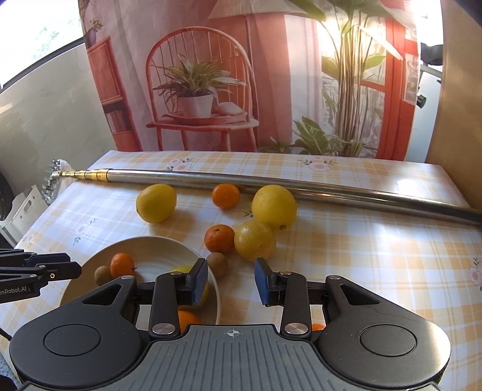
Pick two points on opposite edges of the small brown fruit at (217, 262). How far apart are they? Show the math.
Real span: about 2.6 cm
Edges: (212, 253), (224, 274)
Span in pixels = sqrt((224 - 212)^2 + (274 - 253)^2) = 24 px
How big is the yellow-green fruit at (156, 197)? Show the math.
Real span: about 5.5 cm
Edges: (156, 184), (156, 223)
Span in pixels = 223 - 184 = 39 px
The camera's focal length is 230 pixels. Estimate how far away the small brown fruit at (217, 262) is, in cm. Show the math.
Depth = focal length * real span / span in pixels = 230 * 2.6 / 24 = 24.9 cm
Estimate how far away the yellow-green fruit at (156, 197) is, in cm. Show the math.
Depth = focal length * real span / span in pixels = 230 * 5.5 / 39 = 32.4 cm
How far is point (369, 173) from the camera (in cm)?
35.2
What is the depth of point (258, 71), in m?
0.572
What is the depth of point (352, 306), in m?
0.063
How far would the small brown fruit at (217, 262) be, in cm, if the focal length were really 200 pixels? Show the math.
Depth = focal length * real span / span in pixels = 200 * 2.6 / 24 = 21.7 cm
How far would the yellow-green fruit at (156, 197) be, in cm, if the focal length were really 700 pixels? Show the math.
Depth = focal length * real span / span in pixels = 700 * 5.5 / 39 = 98.7 cm
